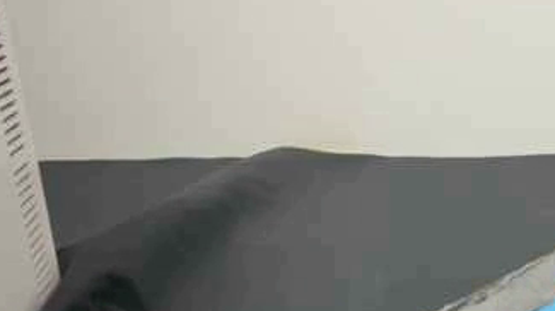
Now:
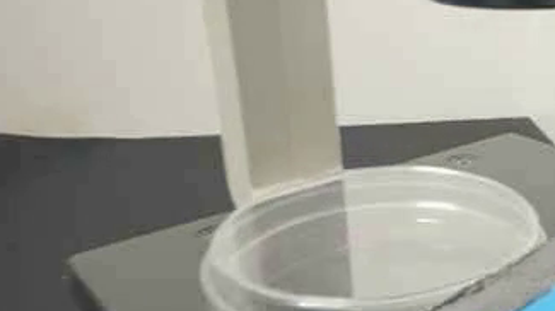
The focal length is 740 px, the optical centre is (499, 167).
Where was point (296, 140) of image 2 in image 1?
out of view
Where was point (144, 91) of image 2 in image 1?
[408, 118]
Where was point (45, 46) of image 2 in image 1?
[334, 76]
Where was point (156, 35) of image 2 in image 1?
[424, 69]
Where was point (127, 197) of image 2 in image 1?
[407, 212]
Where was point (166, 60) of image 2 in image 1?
[430, 92]
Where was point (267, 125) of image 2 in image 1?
out of view
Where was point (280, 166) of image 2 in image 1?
out of view
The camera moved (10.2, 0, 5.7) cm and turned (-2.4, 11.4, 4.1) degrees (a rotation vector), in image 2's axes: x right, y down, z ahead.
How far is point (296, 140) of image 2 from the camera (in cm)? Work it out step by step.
Same point in image 1: out of view, so can't triangulate
Depth ≈ 28.6 cm
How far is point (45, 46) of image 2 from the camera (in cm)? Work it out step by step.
Same point in image 1: (334, 76)
Lens distortion: too large to triangulate
Depth ≈ 87.3 cm
